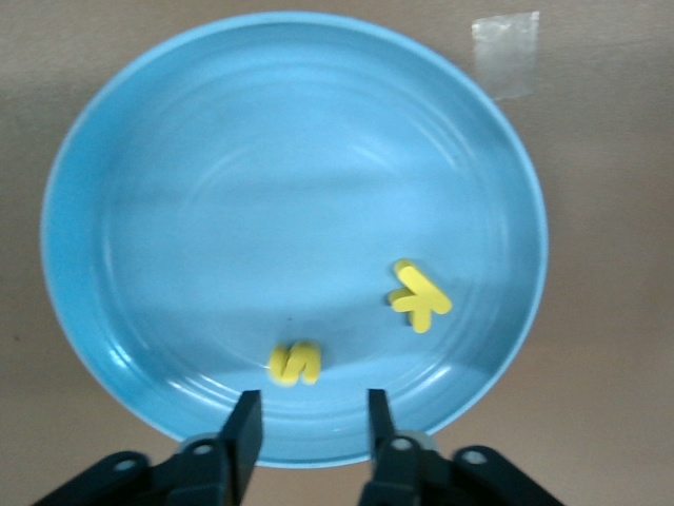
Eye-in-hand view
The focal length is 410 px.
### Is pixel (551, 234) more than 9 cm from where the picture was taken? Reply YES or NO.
YES

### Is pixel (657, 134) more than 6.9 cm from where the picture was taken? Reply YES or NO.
YES

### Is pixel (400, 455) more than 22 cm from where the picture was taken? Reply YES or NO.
NO

